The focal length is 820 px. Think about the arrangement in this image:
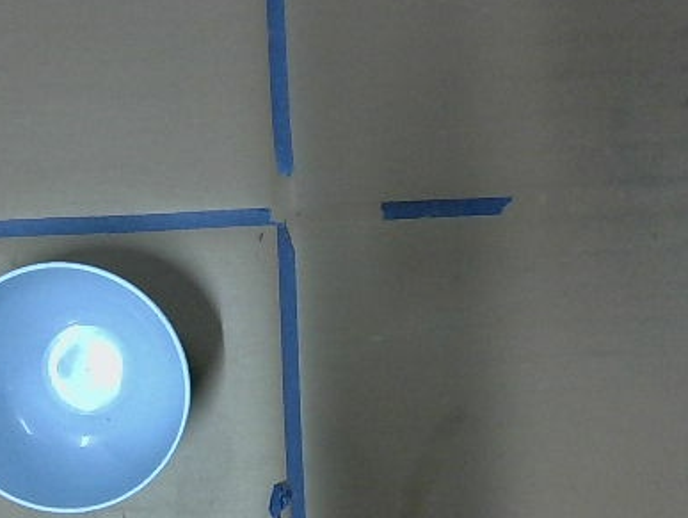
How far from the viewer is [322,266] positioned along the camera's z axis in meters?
0.47

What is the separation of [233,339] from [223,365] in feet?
0.06

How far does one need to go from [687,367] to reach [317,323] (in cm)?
21.5

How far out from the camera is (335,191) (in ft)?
1.55

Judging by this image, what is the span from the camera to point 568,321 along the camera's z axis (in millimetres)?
486

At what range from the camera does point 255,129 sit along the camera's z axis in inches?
18.36

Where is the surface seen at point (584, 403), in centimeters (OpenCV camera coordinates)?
(13.9, 8.4, 49.1)

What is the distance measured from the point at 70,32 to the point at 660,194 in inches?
13.47

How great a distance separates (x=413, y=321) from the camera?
48.1cm

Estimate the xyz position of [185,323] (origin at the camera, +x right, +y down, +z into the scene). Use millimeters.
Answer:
(-92, 37, 475)

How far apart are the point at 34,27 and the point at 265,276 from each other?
0.19 meters

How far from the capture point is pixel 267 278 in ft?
1.56

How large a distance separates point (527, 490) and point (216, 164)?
0.26 meters

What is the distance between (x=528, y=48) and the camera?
1.552 feet

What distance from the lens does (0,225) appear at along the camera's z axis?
1.516ft

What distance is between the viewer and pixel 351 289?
47.7cm

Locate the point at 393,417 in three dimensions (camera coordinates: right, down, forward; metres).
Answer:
(0.029, 0.093, 0.485)

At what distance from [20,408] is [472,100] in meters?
0.31
